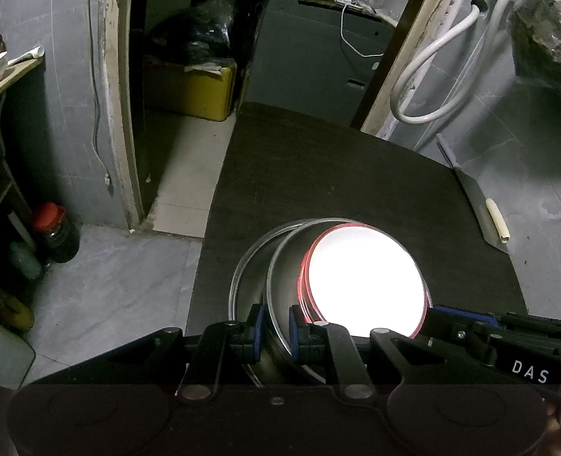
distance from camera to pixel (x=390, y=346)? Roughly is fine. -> 8 centimeters
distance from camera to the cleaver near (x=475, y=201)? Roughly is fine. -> 40 centimeters
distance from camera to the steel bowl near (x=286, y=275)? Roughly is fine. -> 17 centimeters
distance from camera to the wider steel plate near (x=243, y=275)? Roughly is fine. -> 19 centimeters
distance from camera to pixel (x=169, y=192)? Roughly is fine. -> 116 centimeters
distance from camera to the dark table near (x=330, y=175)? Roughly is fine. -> 32 centimeters
